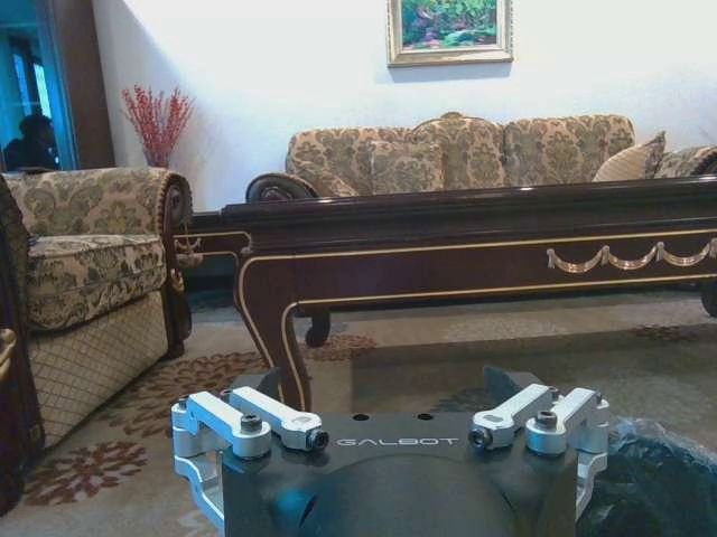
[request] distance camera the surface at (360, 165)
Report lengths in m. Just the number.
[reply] 2.548
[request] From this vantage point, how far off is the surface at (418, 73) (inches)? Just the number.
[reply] 111.0
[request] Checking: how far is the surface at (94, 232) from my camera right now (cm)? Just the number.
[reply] 139.9
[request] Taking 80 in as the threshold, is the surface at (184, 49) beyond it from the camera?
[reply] Yes
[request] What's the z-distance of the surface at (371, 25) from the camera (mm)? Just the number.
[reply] 2766
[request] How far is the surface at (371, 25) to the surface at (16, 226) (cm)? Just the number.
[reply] 256.7
